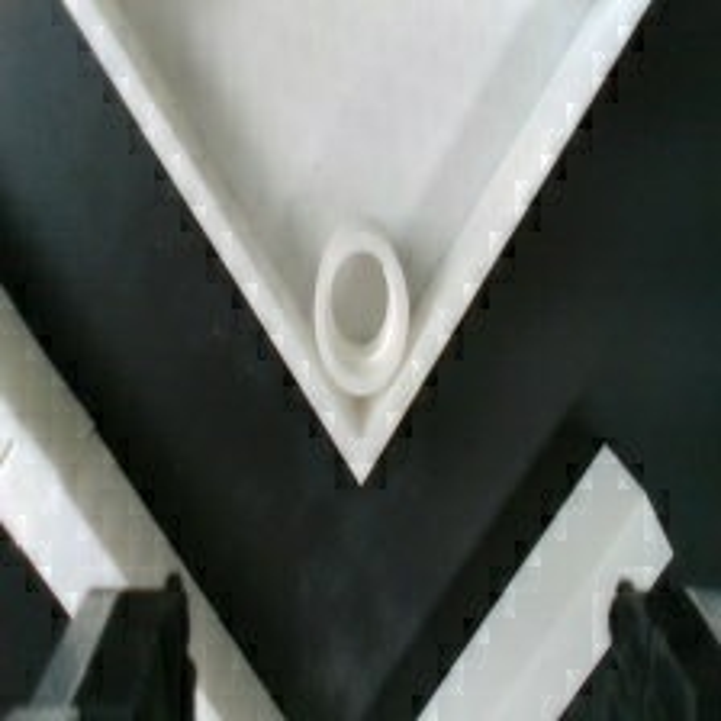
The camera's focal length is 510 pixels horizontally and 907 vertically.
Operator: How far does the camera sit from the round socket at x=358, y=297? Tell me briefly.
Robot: 201 millimetres, roughly.
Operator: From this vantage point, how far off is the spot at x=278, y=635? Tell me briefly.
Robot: 221 millimetres, roughly.
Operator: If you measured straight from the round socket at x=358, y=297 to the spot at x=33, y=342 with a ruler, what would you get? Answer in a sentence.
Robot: That's roughly 124 millimetres.
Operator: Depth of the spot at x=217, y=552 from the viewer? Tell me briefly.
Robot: 214 millimetres from the camera.
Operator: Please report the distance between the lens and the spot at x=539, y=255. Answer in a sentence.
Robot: I'd estimate 205 millimetres.
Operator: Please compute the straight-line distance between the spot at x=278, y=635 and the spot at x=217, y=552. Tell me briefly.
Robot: Close to 34 millimetres.
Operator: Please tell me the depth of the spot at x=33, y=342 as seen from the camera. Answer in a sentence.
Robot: That's 194 millimetres.
